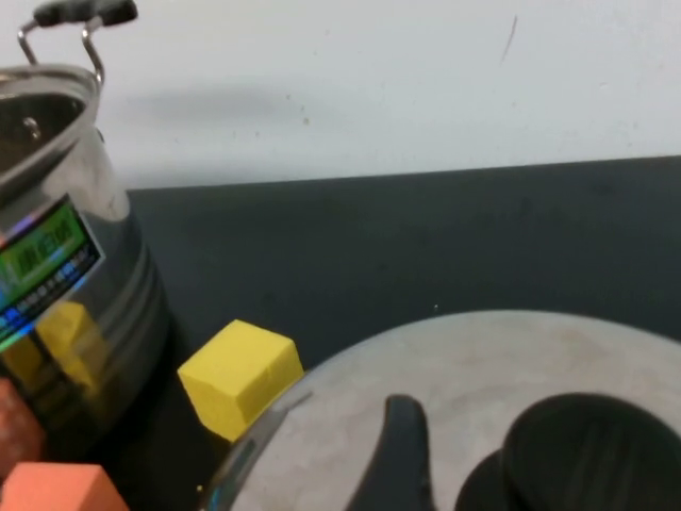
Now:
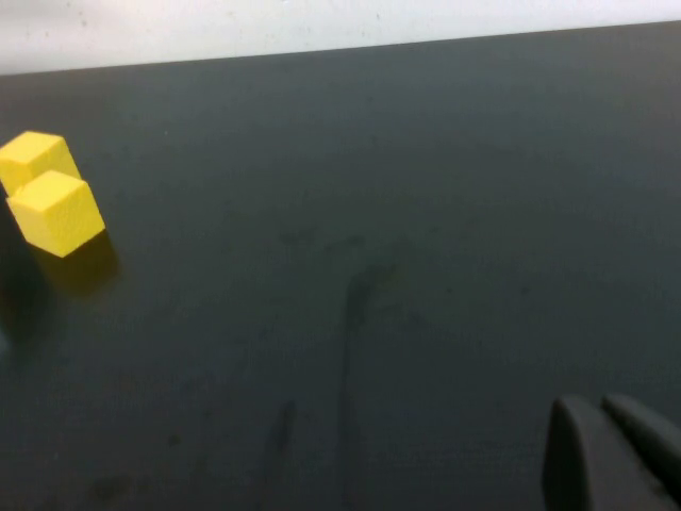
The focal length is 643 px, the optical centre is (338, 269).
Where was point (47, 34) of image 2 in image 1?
[259, 137]
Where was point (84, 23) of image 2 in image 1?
[307, 123]
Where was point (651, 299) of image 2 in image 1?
out of view
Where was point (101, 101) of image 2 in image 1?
[333, 242]
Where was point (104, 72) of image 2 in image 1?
[334, 193]
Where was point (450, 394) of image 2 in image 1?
out of view
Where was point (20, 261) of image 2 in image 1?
out of view
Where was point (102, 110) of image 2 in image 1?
[336, 258]
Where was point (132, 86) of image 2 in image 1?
[375, 218]
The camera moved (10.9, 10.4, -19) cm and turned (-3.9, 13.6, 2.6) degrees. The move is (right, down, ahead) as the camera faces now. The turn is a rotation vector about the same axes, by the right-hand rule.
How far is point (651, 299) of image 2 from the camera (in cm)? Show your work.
Match in image 1: out of view, so can't triangulate
Depth ≈ 35.2 cm
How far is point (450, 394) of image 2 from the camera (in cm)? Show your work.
Match in image 1: out of view, so can't triangulate
Depth ≈ 31.4 cm
